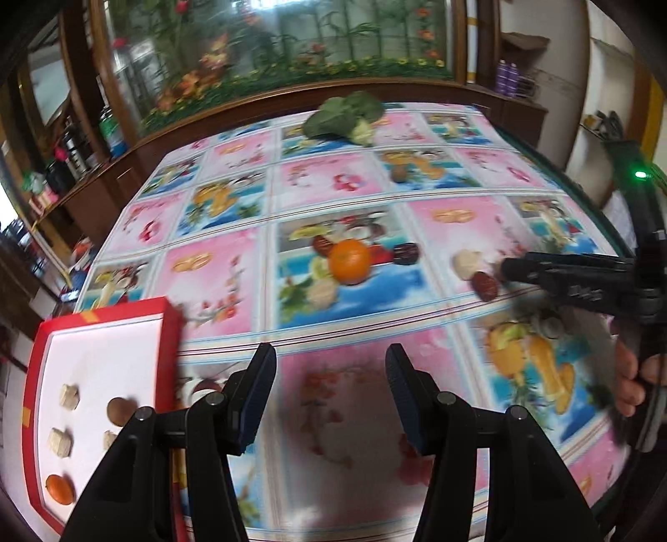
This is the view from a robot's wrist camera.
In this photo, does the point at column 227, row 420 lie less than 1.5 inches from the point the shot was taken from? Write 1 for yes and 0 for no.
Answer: 0
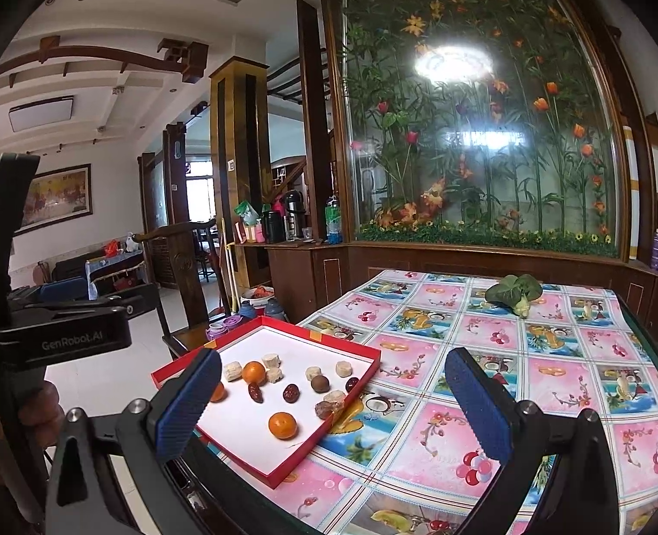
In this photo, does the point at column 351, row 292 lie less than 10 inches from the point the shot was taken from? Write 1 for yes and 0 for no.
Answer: 0
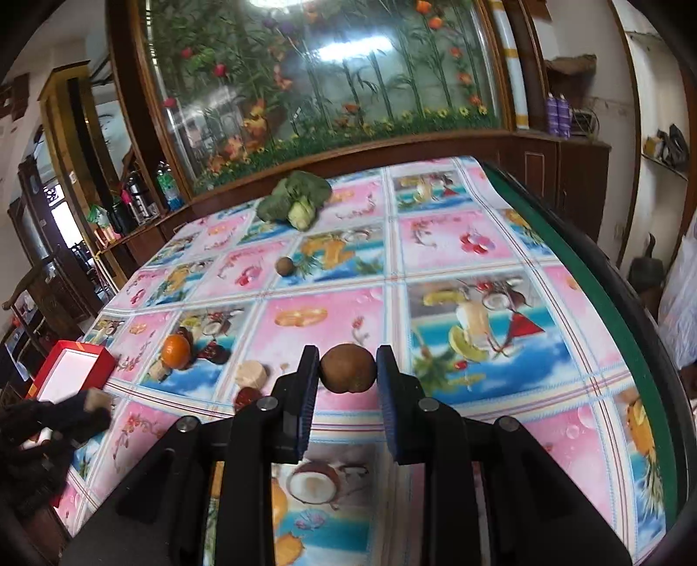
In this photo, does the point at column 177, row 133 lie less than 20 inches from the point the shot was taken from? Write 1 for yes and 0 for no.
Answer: 0
